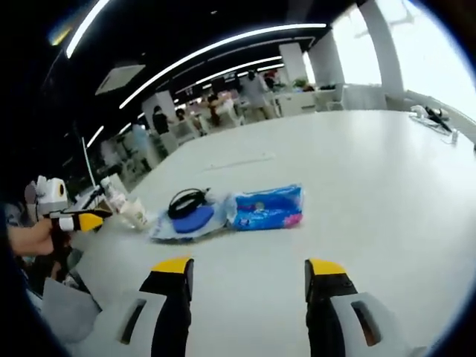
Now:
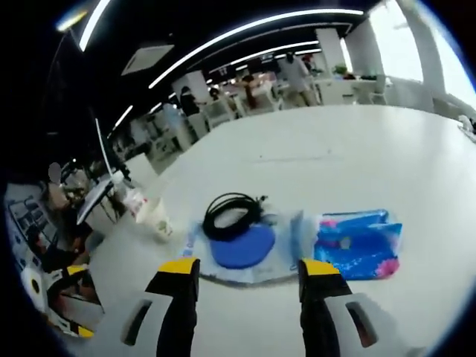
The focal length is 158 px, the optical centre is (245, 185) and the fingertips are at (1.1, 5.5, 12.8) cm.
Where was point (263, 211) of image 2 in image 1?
[207, 198]
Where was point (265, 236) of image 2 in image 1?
[207, 211]
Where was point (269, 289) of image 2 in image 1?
[208, 241]
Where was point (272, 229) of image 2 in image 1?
[212, 207]
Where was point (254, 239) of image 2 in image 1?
[200, 214]
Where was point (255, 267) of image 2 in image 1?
[200, 229]
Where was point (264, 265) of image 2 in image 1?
[205, 227]
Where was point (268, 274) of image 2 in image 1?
[206, 230]
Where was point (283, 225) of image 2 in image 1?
[219, 203]
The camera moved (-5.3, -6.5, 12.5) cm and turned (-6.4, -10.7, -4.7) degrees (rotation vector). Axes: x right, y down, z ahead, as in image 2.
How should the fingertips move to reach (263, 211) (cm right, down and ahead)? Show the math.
Match in image 1: (207, 198)
Lens distortion: small
Without the rotation = (207, 198) rotated by (6.4, 10.7, 4.7) degrees = (237, 178)
Shift in y = 178 - 211 = -33 px
Pixels from centre = 178 - 185 = -7 px
Depth = (focal length * move down - pixels from centre * move ahead) / shift = (158 * (-6.5) - (-7) * 12.5) / (-33) = (-1027 - (-87.5)) / (-33) = -939.5 / (-33) = 28.5 cm
Right of the camera = (x - centre x) * depth / focal length = (263 - 245) * 28.5 / 158 = 3.2 cm
Down from the camera = (y - centre y) * depth / focal length = (211 - 185) * 28.5 / 158 = 4.7 cm
From the fingertips = (right, down, depth) - fingertips = (3.2, 4.7, 28.5) - (1.1, 5.5, 12.8) = (2.1, -0.8, 15.7) cm
Between the fingers? no
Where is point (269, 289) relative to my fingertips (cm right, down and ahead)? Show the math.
Match in image 1: (208, 241)
Lens distortion: too large to triangulate
Estimated depth: about 17.2 cm
Right of the camera: about 3.1 cm
Down from the camera: about 13.6 cm
From the fingertips = (right, down, depth) - fingertips = (3.1, 13.6, 17.2) - (1.1, 5.5, 12.8) = (2.0, 8.1, 4.4) cm
Between the fingers? no
